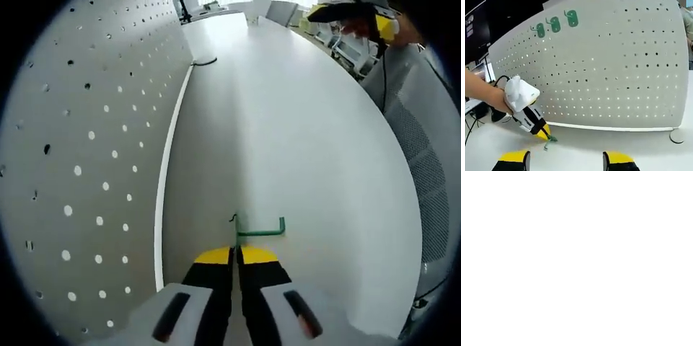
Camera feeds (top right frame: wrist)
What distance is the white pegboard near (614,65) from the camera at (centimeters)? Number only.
26.8
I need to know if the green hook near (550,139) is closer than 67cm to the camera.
yes
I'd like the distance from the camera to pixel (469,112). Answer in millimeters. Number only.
450
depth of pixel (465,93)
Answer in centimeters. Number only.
19.4
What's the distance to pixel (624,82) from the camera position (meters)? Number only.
0.272
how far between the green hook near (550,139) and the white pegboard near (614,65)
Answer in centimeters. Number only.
27.2
